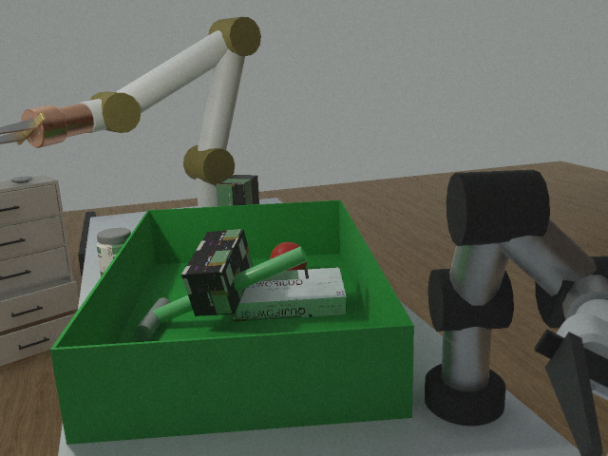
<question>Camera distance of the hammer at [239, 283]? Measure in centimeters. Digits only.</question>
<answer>91.0</answer>
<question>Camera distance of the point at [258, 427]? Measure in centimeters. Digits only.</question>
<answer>68.5</answer>
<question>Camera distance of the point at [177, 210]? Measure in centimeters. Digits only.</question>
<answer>121.3</answer>
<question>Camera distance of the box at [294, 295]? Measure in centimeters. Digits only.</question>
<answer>95.7</answer>
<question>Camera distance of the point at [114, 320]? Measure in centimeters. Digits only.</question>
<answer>89.2</answer>
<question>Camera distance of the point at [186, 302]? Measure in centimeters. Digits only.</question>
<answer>92.5</answer>
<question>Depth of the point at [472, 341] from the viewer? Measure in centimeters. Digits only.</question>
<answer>66.6</answer>
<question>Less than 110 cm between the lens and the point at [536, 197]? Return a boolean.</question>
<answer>True</answer>
